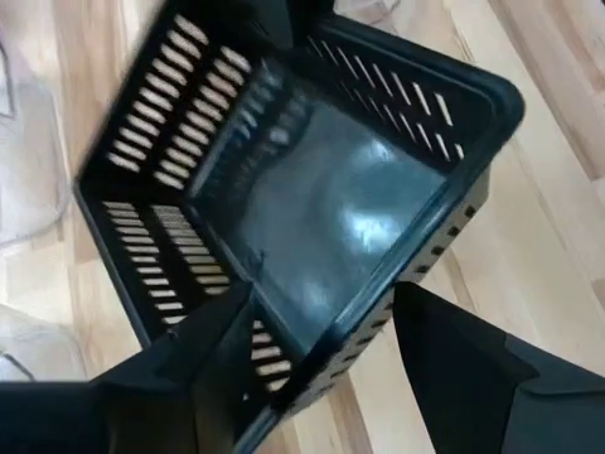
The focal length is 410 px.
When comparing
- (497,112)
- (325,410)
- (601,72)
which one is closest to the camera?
(497,112)

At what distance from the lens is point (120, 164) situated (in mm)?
204

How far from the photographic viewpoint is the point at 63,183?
323mm

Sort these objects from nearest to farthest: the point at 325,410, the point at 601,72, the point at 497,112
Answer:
the point at 497,112 → the point at 325,410 → the point at 601,72

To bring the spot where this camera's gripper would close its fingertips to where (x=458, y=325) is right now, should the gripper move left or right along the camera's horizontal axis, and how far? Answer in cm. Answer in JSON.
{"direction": "right", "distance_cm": 2.2}

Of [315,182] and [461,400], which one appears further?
[315,182]

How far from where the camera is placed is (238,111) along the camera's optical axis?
21.8 cm

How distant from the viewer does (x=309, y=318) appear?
0.569ft

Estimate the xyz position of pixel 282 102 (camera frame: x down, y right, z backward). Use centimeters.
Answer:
(-6.2, -1.0, -20.3)

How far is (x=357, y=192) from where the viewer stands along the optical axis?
0.174 metres

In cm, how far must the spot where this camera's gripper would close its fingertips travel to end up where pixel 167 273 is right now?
8.6

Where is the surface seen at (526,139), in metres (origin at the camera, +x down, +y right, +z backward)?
(-0.071, 0.180, -0.331)

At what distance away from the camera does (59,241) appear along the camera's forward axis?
0.307 metres

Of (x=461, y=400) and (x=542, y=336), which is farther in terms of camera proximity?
(x=542, y=336)

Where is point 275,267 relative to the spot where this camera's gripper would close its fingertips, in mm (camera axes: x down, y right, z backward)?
(-1, -20, -79)

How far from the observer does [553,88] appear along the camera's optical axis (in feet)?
1.140

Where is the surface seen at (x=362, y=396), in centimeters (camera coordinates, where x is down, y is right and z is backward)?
(11.2, 3.9, -26.9)

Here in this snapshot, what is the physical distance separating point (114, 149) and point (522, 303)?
27.9 centimetres

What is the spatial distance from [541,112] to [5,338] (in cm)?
44.9

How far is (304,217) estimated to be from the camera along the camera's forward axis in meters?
0.187

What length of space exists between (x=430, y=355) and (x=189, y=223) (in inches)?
6.28

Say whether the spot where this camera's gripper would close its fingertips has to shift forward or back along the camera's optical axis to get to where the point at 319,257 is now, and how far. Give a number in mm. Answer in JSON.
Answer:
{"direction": "forward", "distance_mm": 69}

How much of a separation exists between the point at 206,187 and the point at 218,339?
0.163 m

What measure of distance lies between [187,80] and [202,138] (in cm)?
3.0

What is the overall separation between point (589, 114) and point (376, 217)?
0.282 m

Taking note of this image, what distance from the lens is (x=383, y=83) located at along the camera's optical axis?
13.7 centimetres

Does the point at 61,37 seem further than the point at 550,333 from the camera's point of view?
Yes
